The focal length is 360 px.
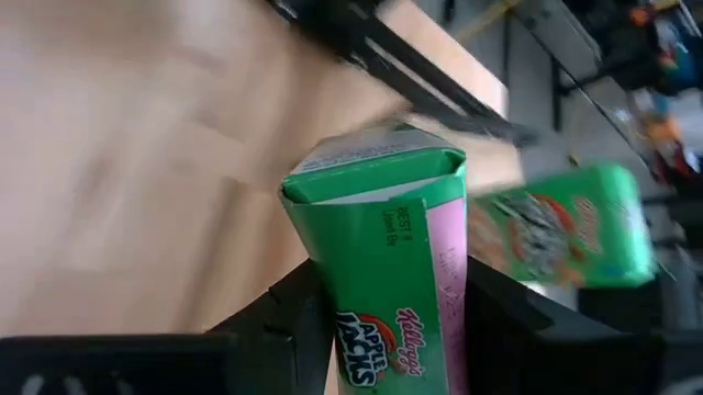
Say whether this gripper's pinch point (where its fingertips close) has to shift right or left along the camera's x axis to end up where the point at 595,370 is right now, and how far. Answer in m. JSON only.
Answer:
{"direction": "right", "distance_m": 0.019}

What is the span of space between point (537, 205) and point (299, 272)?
0.21 meters

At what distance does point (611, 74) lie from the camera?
2.91 meters

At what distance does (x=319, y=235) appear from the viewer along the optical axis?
74 millimetres

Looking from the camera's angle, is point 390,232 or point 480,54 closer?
point 390,232

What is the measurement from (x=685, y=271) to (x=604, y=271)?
2999mm

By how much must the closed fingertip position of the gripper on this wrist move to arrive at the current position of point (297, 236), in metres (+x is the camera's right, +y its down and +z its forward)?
(-0.076, 0.022, 0.274)

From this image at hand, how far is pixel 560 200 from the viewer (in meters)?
0.23

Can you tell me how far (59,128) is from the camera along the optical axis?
27.8cm

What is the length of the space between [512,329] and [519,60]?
3.15 meters

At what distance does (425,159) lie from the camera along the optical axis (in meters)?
0.07

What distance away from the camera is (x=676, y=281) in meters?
2.30

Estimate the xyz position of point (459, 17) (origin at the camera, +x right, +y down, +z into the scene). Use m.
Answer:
(0.668, -1.198, 2.341)

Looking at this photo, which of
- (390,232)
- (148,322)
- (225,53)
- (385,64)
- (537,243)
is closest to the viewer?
(390,232)

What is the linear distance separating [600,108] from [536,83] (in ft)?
4.28

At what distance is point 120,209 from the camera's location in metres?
0.29

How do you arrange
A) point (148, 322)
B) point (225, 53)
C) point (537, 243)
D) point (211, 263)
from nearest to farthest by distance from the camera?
point (537, 243) → point (148, 322) → point (211, 263) → point (225, 53)

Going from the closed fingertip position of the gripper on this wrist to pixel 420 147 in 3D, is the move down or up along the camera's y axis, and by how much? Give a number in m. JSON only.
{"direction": "up", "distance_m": 0.029}

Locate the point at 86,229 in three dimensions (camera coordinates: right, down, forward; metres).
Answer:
(-0.212, 0.024, 0.275)

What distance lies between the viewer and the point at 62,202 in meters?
0.27

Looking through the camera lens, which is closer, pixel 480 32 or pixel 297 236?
pixel 297 236

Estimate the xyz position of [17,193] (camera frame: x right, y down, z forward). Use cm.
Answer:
(-24.7, -0.4, 25.5)

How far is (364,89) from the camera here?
1.605 ft

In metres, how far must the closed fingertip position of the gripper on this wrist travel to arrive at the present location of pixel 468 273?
0.03

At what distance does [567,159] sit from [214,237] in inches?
125.59

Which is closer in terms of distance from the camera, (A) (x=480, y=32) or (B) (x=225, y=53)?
(B) (x=225, y=53)
